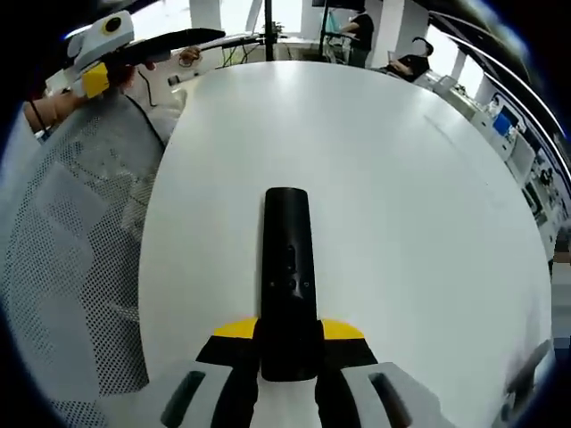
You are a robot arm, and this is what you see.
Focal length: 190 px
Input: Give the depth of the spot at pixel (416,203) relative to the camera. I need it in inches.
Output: It's roughly 7.2 in from the lens.
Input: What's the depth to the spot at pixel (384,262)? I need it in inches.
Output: It's about 5.9 in away.
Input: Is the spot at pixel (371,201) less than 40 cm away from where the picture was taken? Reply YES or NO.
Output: YES
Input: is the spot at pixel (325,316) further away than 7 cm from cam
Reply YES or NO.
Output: YES
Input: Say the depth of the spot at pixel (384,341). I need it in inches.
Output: Roughly 4.6 in from the viewpoint.
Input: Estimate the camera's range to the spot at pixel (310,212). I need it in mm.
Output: The camera is 171 mm from the spot at pixel (310,212).
